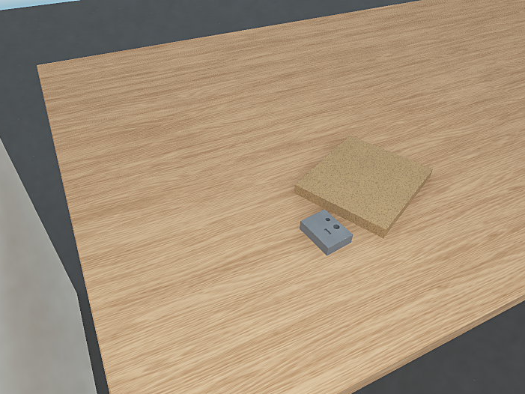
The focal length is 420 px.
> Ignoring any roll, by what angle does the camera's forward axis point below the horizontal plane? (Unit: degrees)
42°
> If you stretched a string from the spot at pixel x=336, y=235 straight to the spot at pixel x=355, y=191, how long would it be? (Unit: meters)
0.108 m
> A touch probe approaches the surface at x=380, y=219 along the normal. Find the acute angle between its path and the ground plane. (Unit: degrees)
90°
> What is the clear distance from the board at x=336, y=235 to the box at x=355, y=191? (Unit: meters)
0.017 m
